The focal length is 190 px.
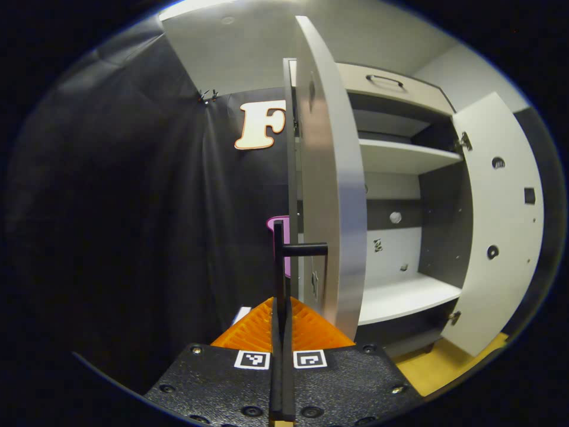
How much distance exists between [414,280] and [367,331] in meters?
0.28

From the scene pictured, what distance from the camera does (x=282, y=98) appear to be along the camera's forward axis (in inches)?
32.23

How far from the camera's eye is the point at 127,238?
1.225 feet

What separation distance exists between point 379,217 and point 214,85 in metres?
1.28

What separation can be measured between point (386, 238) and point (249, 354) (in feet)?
2.35

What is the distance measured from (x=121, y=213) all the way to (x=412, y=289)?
2.990ft

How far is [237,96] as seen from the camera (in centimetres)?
83.7

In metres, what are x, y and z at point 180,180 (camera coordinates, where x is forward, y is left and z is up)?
(0.671, 0.418, 0.152)

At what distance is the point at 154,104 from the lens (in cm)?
39.5

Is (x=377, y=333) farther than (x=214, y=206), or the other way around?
(x=214, y=206)

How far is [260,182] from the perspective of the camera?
813 millimetres

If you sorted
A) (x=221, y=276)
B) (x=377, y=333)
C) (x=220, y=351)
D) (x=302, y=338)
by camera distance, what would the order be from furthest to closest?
(x=221, y=276) → (x=377, y=333) → (x=302, y=338) → (x=220, y=351)

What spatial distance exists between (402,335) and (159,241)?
0.96 m

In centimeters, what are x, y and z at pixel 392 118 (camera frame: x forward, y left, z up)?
(47.6, -35.6, 35.5)

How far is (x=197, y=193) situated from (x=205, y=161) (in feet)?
0.64

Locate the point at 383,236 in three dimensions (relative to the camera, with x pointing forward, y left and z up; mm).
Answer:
(652, -379, -100)

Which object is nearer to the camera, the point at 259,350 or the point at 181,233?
the point at 259,350

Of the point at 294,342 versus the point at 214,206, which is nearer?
the point at 294,342

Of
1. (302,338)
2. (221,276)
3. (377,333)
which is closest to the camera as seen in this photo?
(302,338)

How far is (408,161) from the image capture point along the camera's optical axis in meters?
0.45

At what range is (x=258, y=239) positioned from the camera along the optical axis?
2.667ft

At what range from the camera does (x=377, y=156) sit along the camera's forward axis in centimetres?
42.5

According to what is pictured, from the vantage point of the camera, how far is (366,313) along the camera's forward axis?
0.40m
